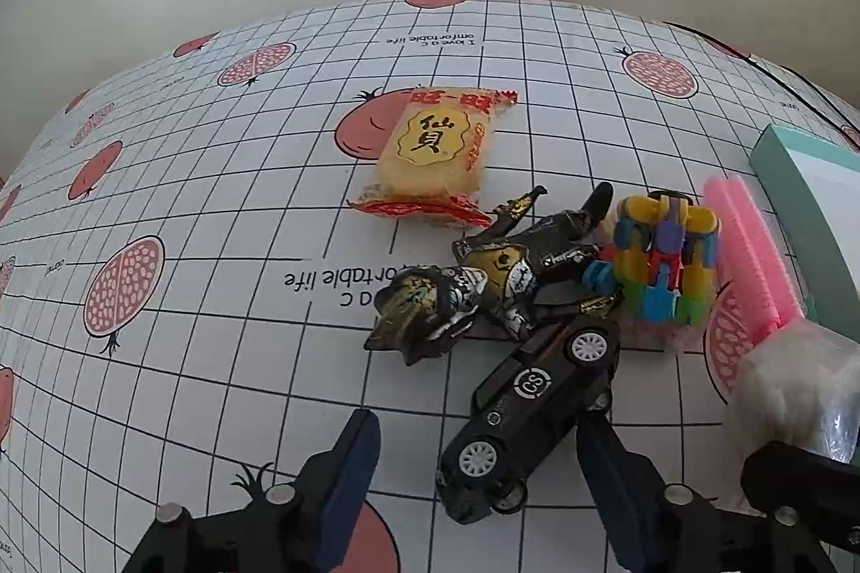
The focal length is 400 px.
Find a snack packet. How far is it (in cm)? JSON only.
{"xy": [431, 158], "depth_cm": 14.7}
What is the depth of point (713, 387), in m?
0.135
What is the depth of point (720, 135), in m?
0.203
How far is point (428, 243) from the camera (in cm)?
16.2
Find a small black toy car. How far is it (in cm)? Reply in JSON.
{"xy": [558, 374], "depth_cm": 10.7}
